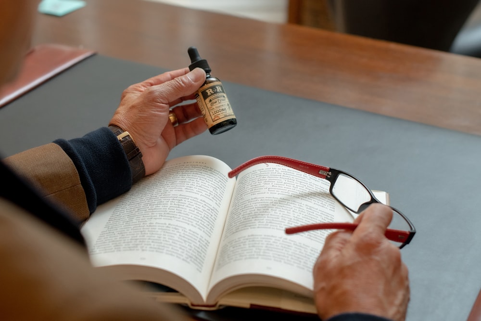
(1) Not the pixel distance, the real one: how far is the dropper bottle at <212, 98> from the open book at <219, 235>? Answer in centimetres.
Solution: That's roughly 15.8 cm.
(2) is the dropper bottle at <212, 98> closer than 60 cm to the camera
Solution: No
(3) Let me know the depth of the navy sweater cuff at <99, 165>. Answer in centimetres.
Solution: About 72.8 cm.
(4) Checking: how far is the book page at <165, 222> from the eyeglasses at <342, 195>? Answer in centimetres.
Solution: The distance is about 17.8 cm.
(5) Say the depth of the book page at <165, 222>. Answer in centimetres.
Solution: I'd estimate 66.7 cm.
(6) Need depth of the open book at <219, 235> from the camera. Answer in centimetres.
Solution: That's 67.7 cm.
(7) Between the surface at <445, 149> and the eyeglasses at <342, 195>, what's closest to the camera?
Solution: That's the eyeglasses at <342, 195>.
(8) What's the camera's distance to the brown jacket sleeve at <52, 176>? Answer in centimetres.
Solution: The camera is 69.9 cm from the brown jacket sleeve at <52, 176>.
